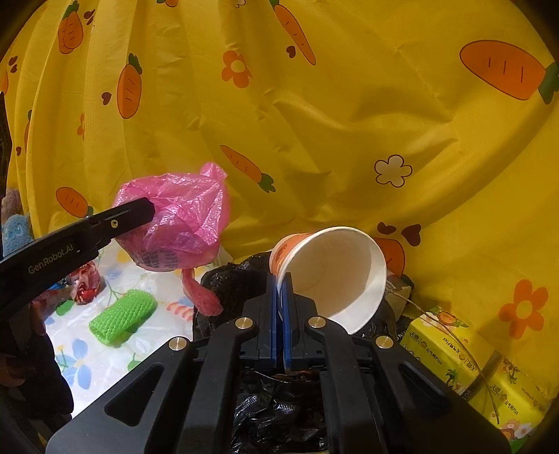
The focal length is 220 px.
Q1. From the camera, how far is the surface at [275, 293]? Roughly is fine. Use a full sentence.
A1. The image puts the surface at [275, 293] at a depth of 106 mm.

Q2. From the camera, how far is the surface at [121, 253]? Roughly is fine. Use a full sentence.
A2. The image puts the surface at [121, 253] at a depth of 422 mm.

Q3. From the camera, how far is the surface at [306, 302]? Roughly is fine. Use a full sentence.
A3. The image puts the surface at [306, 302] at a depth of 96 mm.

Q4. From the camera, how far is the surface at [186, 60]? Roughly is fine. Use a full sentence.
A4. The image puts the surface at [186, 60] at a depth of 368 mm.

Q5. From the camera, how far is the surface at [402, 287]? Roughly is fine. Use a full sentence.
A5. The image puts the surface at [402, 287] at a depth of 319 mm.

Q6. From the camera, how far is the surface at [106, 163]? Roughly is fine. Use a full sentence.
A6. The image puts the surface at [106, 163] at a depth of 362 mm.

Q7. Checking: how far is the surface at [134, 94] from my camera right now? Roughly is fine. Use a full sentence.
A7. From the lens, the surface at [134, 94] is about 327 mm away.

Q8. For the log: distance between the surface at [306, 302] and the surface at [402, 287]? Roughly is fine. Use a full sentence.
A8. Going straight from the surface at [306, 302] to the surface at [402, 287] covers 308 mm.

